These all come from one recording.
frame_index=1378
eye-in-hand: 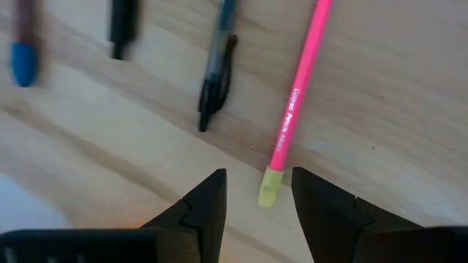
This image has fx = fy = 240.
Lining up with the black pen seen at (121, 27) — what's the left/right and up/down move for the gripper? 7.4 centimeters left, then 6.7 centimeters up
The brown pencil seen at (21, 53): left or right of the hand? left
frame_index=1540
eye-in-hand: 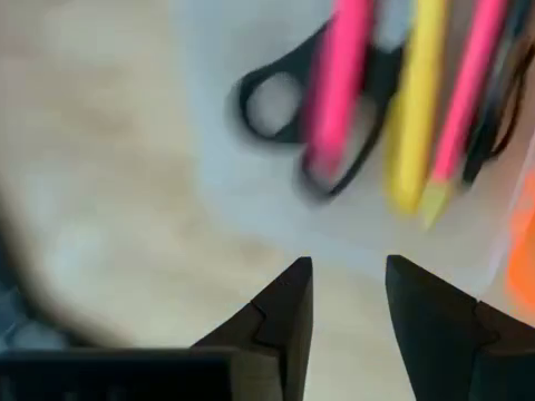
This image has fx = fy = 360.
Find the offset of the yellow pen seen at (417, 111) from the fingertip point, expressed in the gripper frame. 2.9 centimeters right, then 4.2 centimeters up, then 4.2 centimeters forward
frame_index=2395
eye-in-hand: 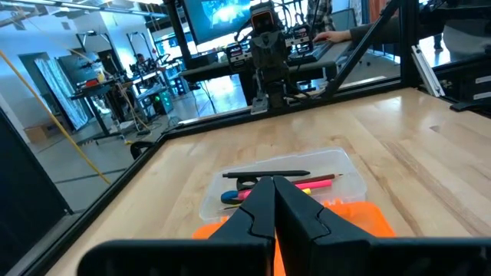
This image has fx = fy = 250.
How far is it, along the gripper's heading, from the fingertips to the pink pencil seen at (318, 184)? 22.9 centimeters
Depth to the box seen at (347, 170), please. 39.6 centimeters
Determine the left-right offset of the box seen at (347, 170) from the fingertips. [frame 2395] 14.8 centimeters right
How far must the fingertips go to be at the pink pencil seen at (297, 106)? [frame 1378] 4.8 centimeters
